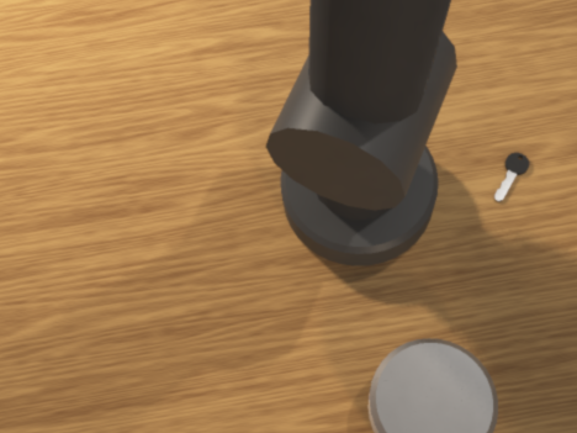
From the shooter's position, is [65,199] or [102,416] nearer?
[102,416]

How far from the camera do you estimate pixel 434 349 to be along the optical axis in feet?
1.743

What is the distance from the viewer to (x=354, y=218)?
569 millimetres

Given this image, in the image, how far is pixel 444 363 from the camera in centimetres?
52.8

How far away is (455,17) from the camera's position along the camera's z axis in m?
0.676

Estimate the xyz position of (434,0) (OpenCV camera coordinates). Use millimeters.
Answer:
(65, -96, 343)

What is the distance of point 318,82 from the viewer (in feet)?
1.401

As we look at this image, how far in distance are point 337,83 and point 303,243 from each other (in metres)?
0.211

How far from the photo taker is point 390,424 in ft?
1.687

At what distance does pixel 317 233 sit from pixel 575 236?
19.9 cm

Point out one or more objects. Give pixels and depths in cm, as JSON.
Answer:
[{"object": "key", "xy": [513, 170], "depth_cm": 61.3}, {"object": "can", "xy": [433, 405], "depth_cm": 51.7}]

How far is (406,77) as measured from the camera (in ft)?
1.300

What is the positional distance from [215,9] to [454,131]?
242mm

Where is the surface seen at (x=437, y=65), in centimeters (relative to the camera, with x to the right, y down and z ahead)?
(9.0, -9.1, 46.5)

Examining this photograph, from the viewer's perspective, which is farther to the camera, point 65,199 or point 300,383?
point 65,199

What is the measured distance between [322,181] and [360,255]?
9.7cm

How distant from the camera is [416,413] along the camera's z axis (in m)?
0.516
